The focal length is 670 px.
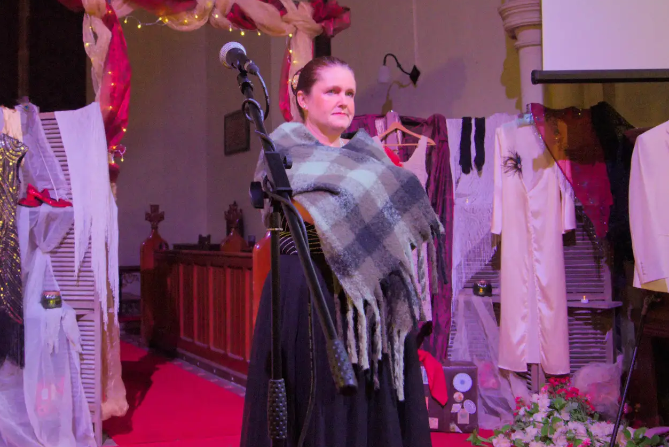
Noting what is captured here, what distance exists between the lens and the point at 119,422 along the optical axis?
3924 mm

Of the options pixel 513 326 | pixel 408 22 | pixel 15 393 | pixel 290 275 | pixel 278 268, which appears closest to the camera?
pixel 278 268

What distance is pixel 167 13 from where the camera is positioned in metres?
4.37

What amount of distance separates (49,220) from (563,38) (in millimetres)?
2780

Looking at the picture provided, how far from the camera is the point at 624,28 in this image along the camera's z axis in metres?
3.37

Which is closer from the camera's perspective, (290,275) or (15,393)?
(290,275)

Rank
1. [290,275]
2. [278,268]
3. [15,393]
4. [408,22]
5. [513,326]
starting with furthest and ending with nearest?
[408,22], [513,326], [15,393], [290,275], [278,268]

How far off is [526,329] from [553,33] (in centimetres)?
160

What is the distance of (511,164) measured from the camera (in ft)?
12.7

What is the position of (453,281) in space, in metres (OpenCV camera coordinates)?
(0.71, 0.34, 4.02)

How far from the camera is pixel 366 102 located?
6442 mm

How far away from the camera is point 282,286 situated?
172cm

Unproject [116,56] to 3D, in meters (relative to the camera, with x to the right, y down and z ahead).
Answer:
(-1.34, -1.02, 4.03)

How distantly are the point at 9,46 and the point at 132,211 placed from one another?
8.12 feet

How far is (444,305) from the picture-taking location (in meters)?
4.00

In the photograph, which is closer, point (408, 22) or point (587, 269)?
point (587, 269)

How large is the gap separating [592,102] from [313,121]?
3.33 m

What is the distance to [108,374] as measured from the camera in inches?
149

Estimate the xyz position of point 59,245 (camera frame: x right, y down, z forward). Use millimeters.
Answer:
(-1441, 116, 3437)

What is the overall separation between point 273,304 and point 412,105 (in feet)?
15.8

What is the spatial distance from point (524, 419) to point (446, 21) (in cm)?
333

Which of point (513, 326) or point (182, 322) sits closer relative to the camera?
point (513, 326)

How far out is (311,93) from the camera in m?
1.83
